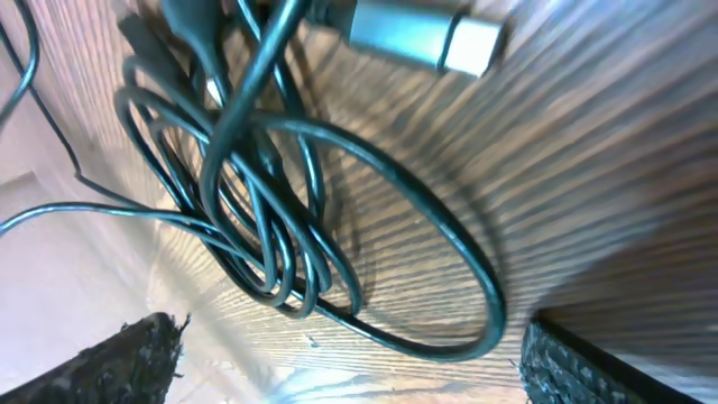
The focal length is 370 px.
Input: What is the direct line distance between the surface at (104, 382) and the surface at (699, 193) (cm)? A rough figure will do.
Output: 11 centimetres
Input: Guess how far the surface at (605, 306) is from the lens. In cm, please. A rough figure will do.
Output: 8 centimetres
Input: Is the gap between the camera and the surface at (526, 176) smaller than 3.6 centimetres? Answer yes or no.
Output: no
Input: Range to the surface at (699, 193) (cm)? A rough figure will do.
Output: 6 centimetres
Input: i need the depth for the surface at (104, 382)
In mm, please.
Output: 66 millimetres
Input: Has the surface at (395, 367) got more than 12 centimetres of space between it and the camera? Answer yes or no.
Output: yes
